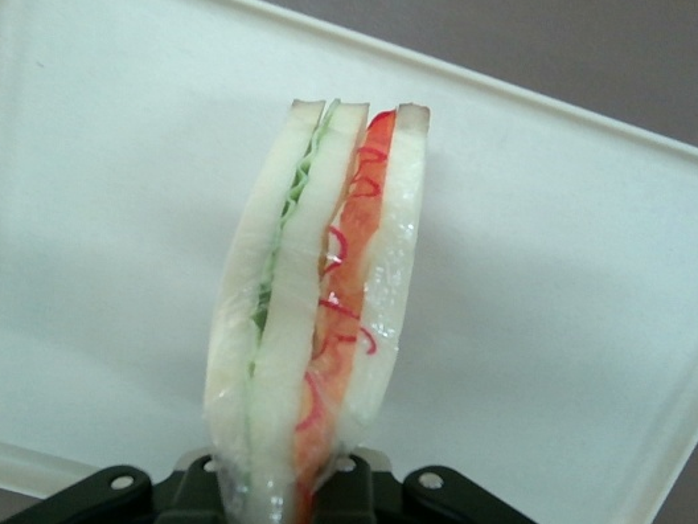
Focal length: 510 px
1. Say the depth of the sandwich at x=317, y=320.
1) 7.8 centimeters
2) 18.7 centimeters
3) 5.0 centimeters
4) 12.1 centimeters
4
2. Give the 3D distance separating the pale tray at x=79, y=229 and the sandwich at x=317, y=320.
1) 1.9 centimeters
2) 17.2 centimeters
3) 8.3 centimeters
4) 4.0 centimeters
2
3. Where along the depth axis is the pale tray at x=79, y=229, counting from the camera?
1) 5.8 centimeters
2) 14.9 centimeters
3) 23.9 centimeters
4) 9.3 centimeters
3
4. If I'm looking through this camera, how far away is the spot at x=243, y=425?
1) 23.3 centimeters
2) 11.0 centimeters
2
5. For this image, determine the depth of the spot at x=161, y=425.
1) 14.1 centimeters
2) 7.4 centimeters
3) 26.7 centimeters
3
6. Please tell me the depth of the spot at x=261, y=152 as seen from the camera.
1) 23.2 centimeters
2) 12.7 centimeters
1
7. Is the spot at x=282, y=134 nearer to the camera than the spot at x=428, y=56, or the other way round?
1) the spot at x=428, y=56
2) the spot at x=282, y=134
2
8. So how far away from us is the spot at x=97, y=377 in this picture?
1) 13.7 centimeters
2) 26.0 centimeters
2
